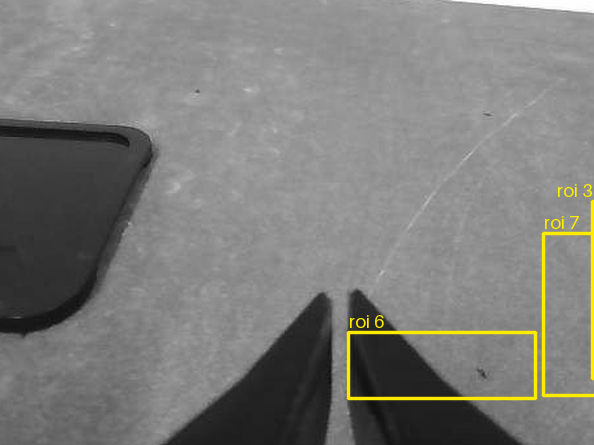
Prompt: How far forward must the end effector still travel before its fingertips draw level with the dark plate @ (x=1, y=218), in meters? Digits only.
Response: 0.169

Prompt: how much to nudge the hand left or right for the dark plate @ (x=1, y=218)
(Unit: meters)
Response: left 0.172

